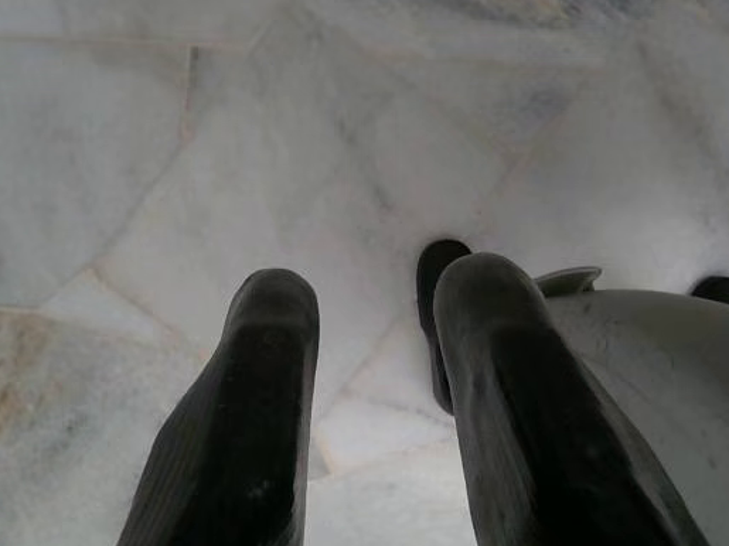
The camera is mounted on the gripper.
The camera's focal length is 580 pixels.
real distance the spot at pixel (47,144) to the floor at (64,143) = 2.1cm
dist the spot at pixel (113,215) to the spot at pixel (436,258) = 37.1cm
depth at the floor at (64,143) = 65.0cm
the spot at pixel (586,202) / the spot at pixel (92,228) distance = 55.9cm
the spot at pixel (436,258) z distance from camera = 63.4cm
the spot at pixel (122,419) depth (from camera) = 66.4cm
